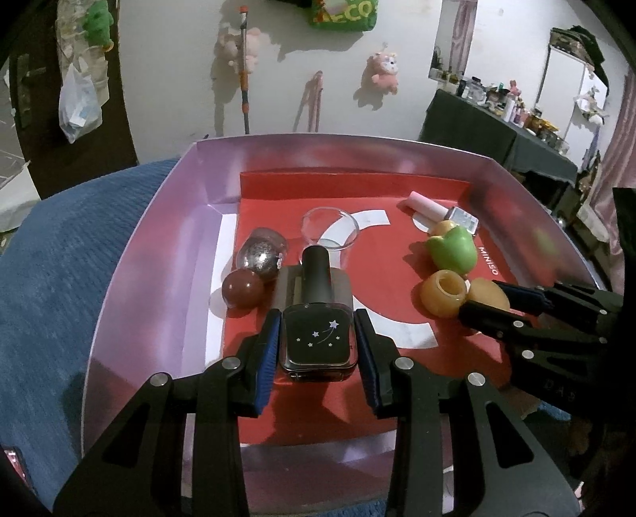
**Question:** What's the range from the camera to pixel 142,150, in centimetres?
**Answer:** Depth: 108.1 centimetres.

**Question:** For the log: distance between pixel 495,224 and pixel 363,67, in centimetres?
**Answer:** Close to 126.9 centimetres.

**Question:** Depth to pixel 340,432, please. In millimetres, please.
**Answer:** Roughly 102 millimetres from the viewpoint.

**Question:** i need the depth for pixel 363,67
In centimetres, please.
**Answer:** Pixel 363,67 sits about 103.3 centimetres away.

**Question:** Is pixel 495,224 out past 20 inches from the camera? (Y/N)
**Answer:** N

